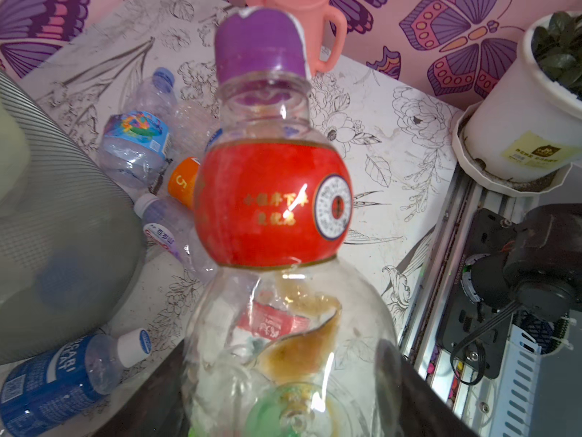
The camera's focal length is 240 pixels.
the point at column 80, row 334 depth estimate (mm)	276
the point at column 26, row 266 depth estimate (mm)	166
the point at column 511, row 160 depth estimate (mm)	356
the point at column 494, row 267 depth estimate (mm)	289
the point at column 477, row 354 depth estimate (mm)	302
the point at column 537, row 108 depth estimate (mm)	290
